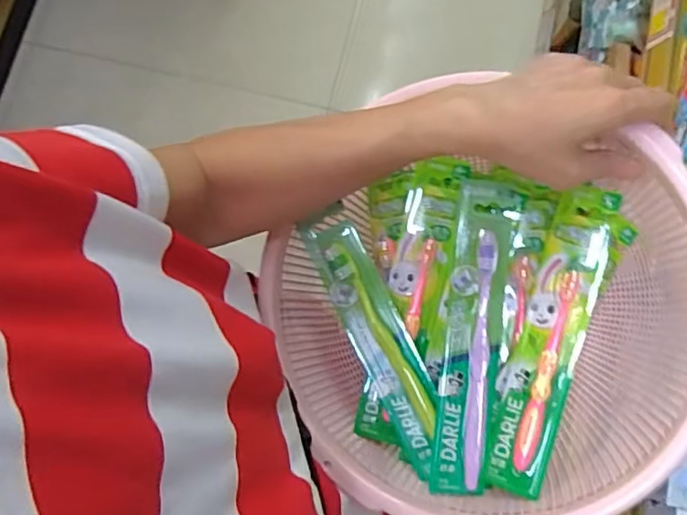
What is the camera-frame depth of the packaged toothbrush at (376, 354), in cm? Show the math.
Edge pixels: (306, 219), (429, 473)
Actual size across the line of sight ≈ 21.2 cm
Size in the image = √((429 - 306)² + (473 - 219)²) = 282 px
Focal length ≈ 580 px
Depth = focal length · actual size / size in the image = 580 · 21.2 / 282 = 43.6 cm
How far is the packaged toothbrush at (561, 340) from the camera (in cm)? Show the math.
Edge pixels: (605, 189), (505, 492)
Actual size across the line of sight ≈ 23.2 cm
Size in the image = √((605 - 505)² + (492 - 189)²) = 319 px
Depth = focal length · actual size / size in the image = 580 · 23.2 / 319 = 42.2 cm
